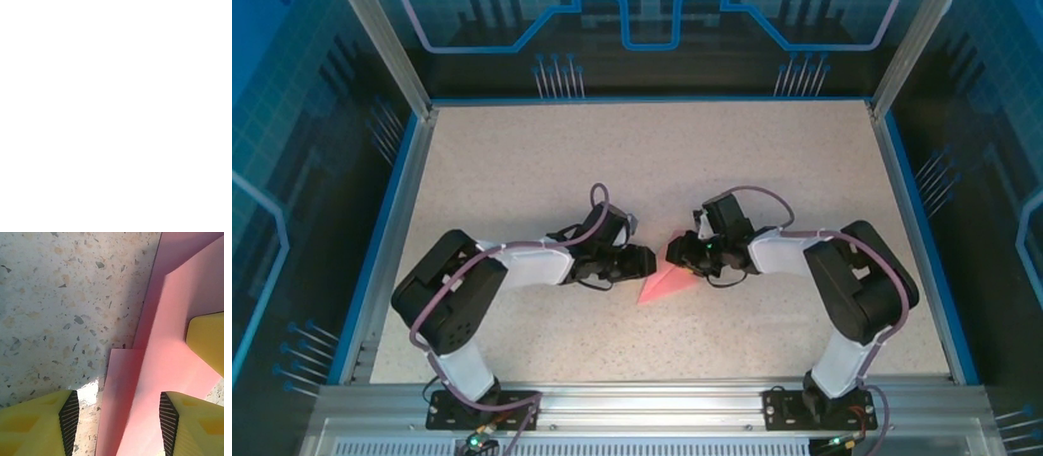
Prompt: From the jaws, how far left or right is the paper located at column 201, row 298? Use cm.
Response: Measured left/right from the fingertips, the paper located at column 201, row 298 sits 4.2 centimetres right.

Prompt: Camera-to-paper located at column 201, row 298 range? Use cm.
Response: The distance from the camera to the paper located at column 201, row 298 is 11.2 centimetres.

